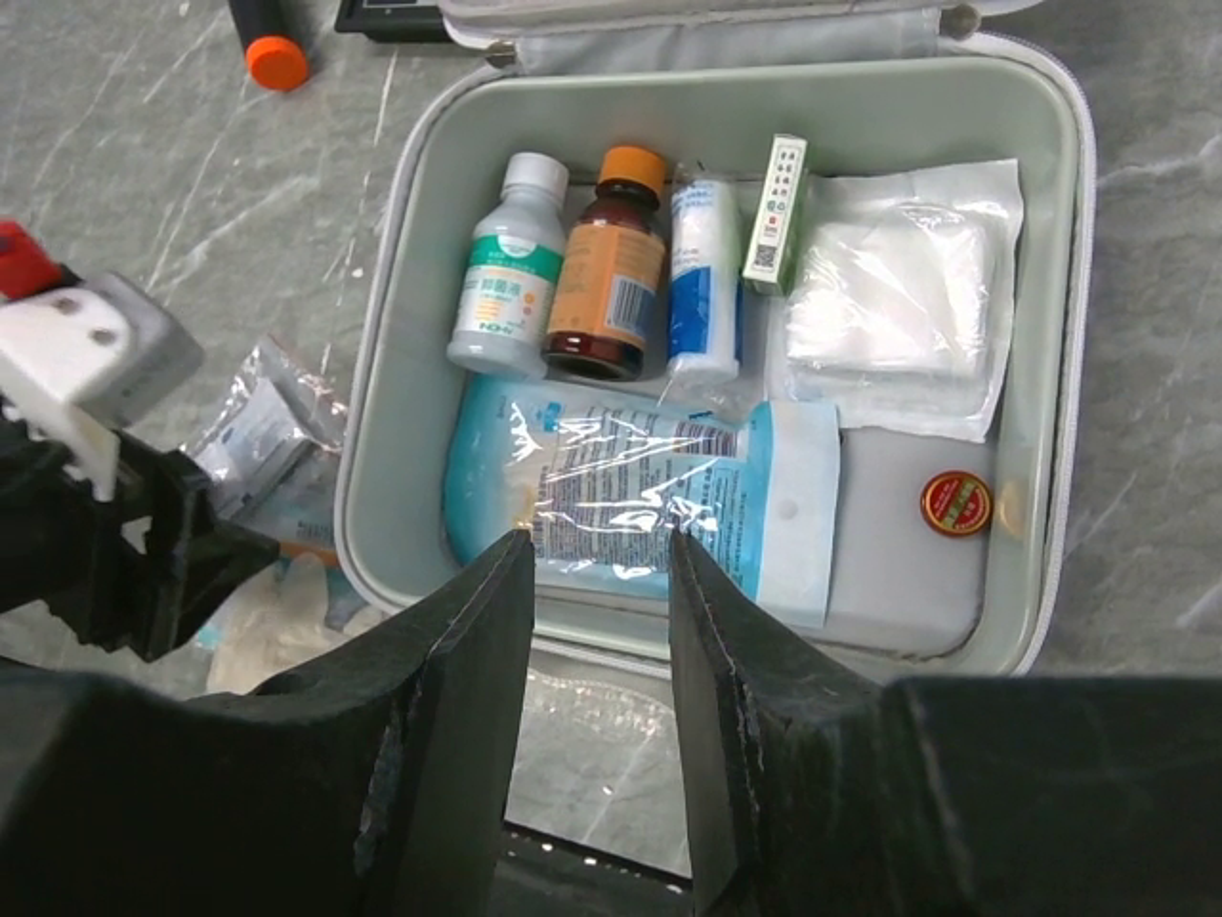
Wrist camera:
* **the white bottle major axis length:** 10 centimeters
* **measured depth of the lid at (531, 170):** 34 centimeters
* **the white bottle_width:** 4 centimeters
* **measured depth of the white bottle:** 33 centimeters
